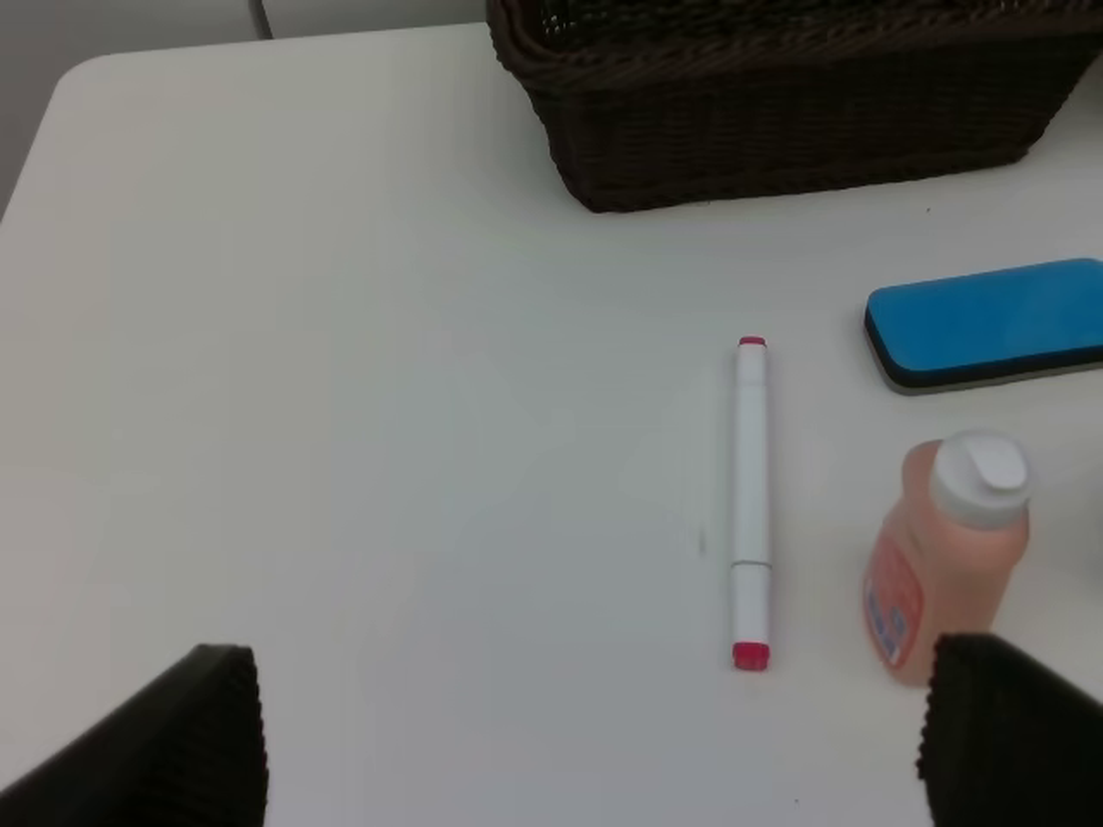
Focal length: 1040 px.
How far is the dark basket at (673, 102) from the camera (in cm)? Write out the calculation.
True size ~ 24.8 cm
Edge pixels: (535, 105), (1059, 105)
Size in the image = 1059 - 535 = 524 px
Depth = focal length * true size / size in the image = 1040 * 24.8 / 524 = 49.2 cm
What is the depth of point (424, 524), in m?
0.423
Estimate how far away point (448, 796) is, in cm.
35.5
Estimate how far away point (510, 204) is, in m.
0.542
